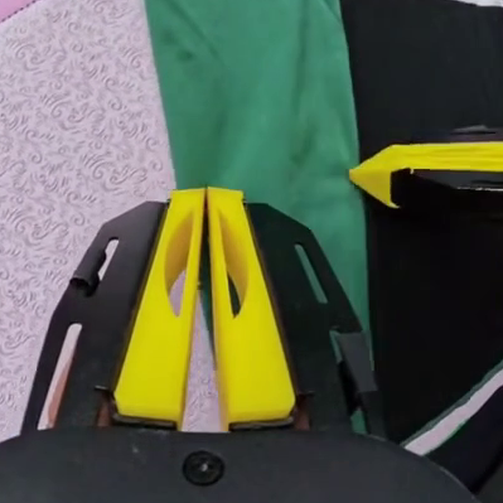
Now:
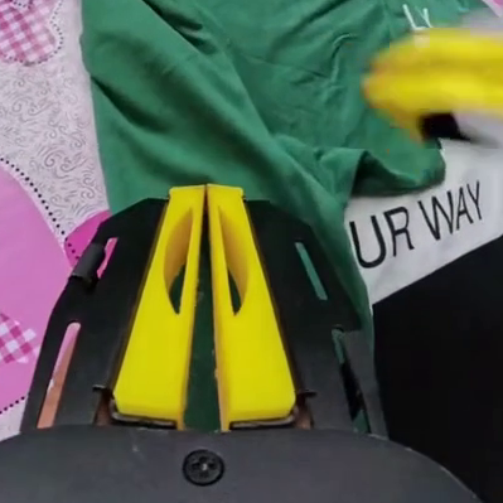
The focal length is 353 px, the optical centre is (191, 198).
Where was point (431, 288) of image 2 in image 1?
out of view
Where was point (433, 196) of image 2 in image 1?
out of view
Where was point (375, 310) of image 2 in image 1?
out of view
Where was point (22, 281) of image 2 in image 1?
out of view
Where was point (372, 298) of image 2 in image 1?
out of view
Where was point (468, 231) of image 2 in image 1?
out of view
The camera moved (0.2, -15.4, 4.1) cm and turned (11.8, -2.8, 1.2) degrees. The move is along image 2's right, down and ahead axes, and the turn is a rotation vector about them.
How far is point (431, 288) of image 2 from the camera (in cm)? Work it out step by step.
Match in image 1: out of view, so can't triangulate
Depth by eye ≈ 18.2 cm
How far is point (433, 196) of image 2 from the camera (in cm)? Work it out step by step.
Match in image 1: out of view, so can't triangulate
Depth by eye ≈ 19.6 cm
